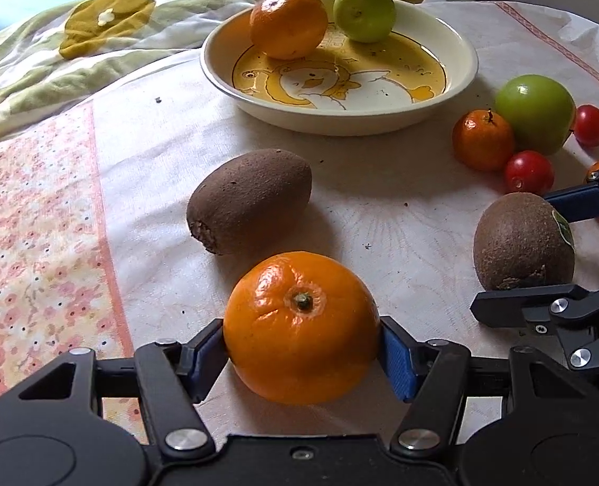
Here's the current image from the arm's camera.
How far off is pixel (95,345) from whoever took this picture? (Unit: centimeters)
16.9 cm
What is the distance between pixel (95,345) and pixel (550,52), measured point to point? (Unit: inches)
18.1 in
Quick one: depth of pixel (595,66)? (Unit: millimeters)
301 mm
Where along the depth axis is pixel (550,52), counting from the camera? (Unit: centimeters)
31.2 cm
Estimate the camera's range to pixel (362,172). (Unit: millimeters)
221 mm
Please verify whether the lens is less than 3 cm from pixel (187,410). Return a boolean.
False
